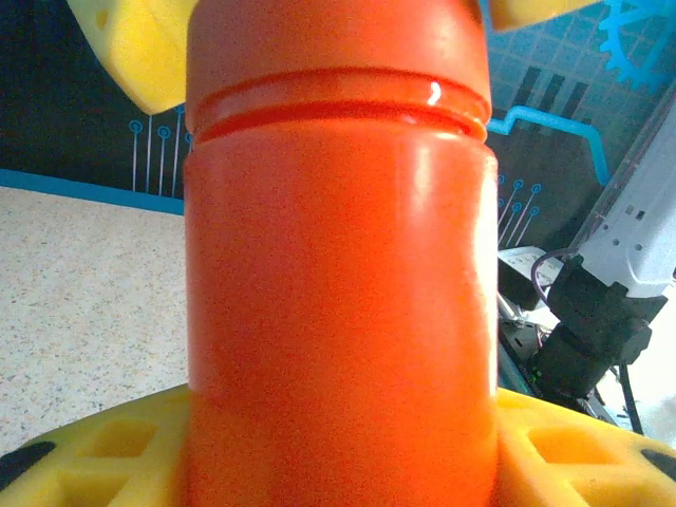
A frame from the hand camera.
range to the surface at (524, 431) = 6.5 centimeters
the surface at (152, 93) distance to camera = 9.3 centimeters
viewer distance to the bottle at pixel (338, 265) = 5.0 centimeters
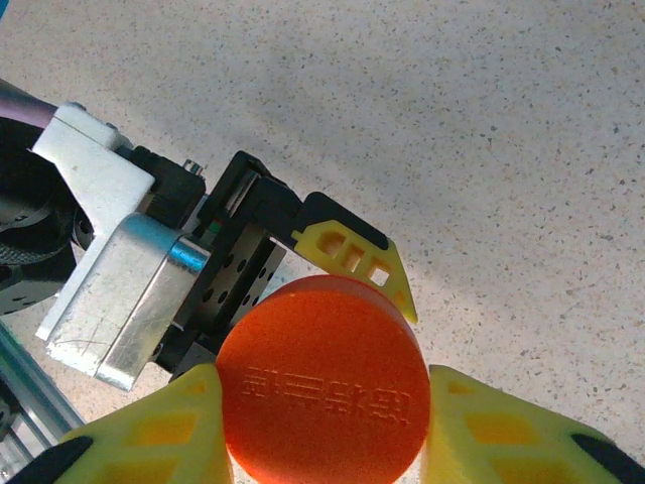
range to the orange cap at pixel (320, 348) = 8.2 centimeters
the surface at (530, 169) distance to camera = 28.5 centimeters
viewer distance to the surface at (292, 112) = 35.4 centimeters
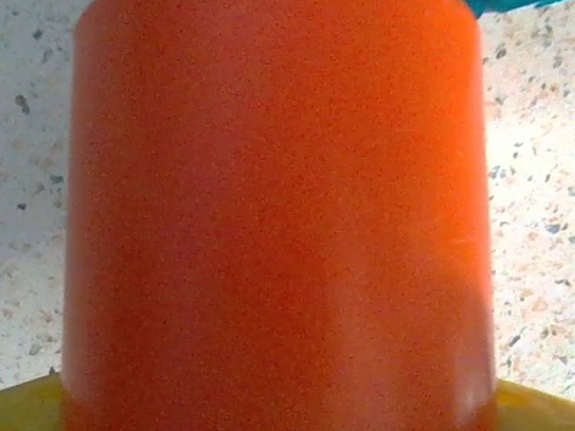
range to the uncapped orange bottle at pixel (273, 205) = 5.4 centimeters
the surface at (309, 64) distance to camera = 5.5 centimeters
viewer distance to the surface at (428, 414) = 5.7 centimeters
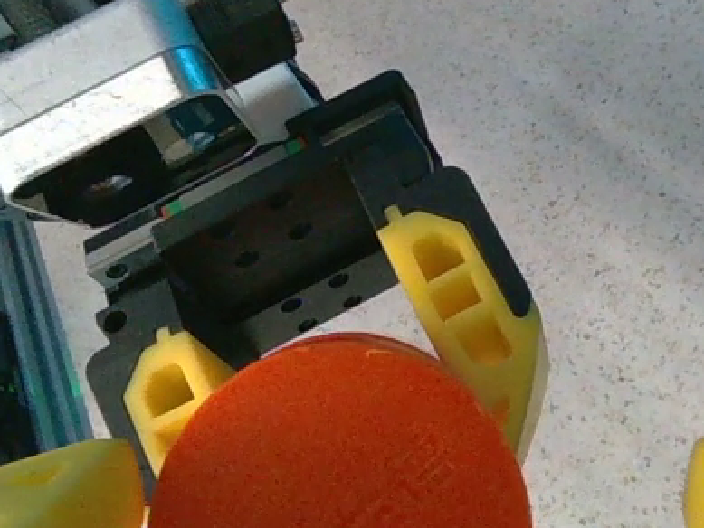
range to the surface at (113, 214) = 15.5 centimeters
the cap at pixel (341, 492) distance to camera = 9.4 centimeters
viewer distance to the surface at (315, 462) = 9.5 centimeters
